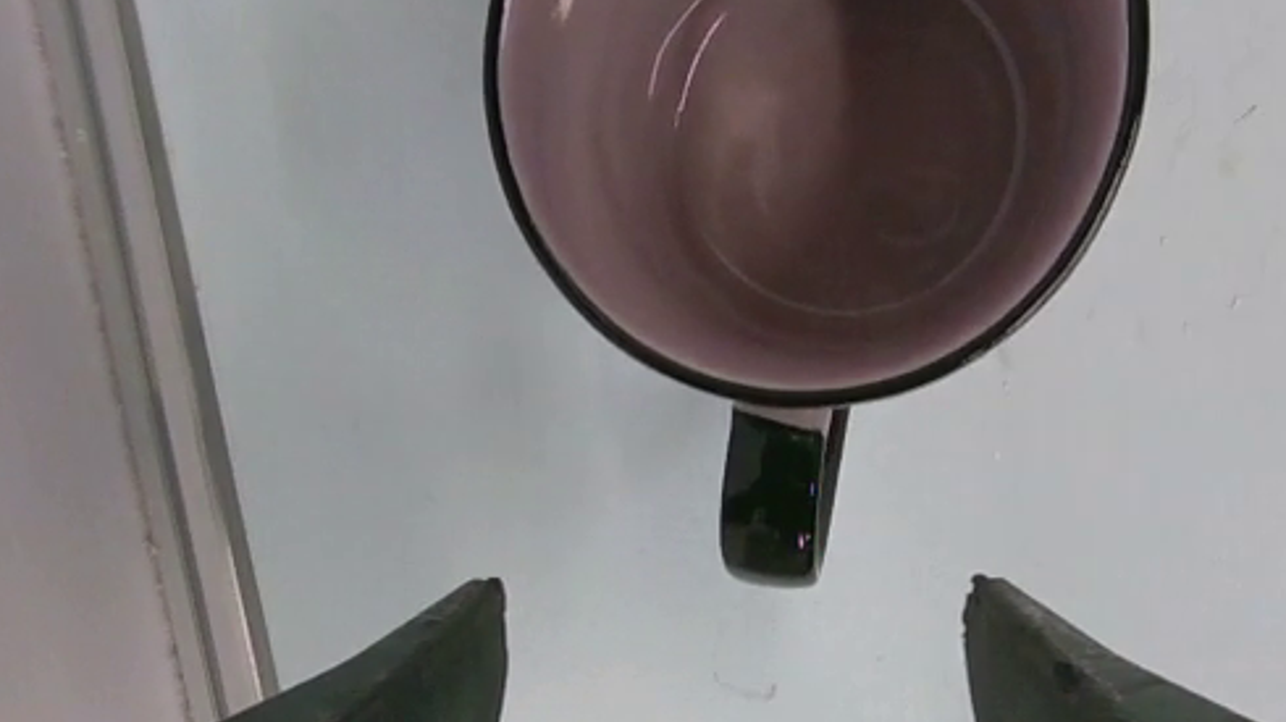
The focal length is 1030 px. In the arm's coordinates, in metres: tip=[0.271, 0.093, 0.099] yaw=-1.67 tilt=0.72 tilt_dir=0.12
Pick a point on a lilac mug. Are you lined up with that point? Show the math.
Lilac mug: pixel (812, 90)
Where the gripper would land if lowered straight down: (751, 581)
Offset right in the image ≈ 0.001 m
Offset up in the image ≈ 0.085 m
Image right, in the arm's axes = (cos(yaw), sin(yaw)) = (cos(-1.67), sin(-1.67)) = (-0.099, -0.995)
Image up, in the arm's axes = (-sin(yaw), cos(yaw)) = (0.995, -0.099)
Move = offset right × image right + offset up × image up = 0.001 × (-0.099, -0.995) + 0.085 × (0.995, -0.099) = (0.084, -0.009) m
New position = tip + move = (0.271, 0.093) + (0.084, -0.009) = (0.355, 0.084) m
Length of the move = √(0.084² + (-0.009)²) = 0.084 m
Lined up (within 0.02 m)? 0.084 ≥ 0.02, so no
